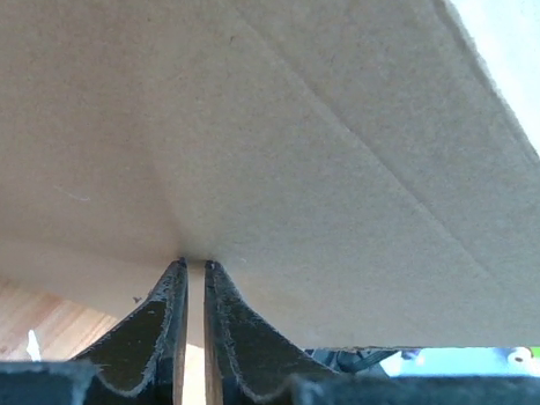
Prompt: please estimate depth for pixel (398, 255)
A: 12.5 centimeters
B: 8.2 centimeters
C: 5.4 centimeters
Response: A

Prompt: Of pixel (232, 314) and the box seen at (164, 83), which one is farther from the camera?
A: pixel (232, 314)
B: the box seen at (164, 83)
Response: A

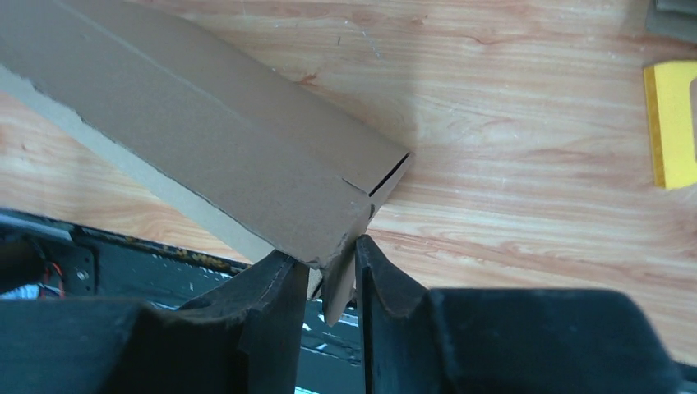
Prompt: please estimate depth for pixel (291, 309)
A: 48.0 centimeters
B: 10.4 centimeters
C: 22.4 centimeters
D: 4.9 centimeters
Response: B

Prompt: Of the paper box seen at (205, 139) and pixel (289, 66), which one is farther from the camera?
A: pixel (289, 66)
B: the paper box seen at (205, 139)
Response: A

